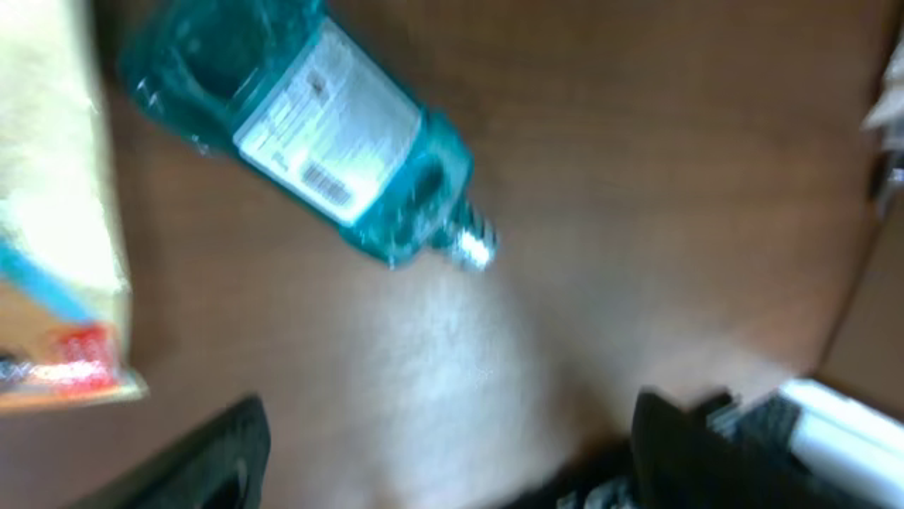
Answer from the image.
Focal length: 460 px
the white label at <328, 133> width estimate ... 2.3 inches
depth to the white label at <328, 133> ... 7.4 inches
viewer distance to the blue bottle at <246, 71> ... 6.5 inches
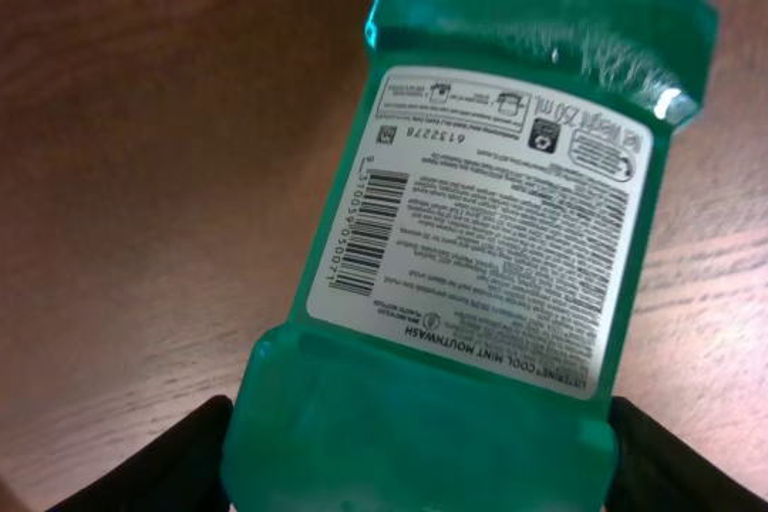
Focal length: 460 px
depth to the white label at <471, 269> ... 3.1 inches
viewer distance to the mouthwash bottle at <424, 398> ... 2.8 inches
